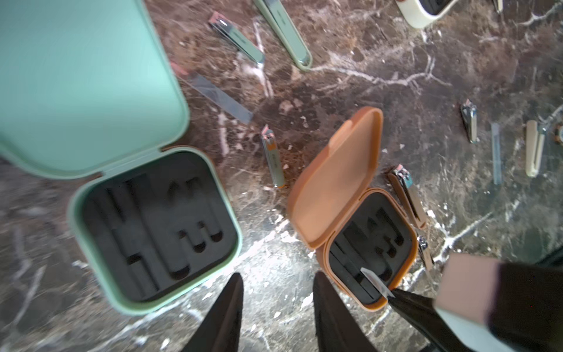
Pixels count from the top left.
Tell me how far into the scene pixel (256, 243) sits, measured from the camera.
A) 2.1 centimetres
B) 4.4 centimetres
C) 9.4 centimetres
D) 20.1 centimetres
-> D)
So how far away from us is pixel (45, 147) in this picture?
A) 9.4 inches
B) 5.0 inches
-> B)
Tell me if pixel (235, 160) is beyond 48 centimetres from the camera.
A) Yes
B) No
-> B)
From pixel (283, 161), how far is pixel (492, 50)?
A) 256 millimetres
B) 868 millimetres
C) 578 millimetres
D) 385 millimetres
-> D)
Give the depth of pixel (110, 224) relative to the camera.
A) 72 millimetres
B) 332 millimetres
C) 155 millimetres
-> C)
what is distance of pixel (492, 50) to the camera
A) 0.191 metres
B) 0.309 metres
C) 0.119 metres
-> B)
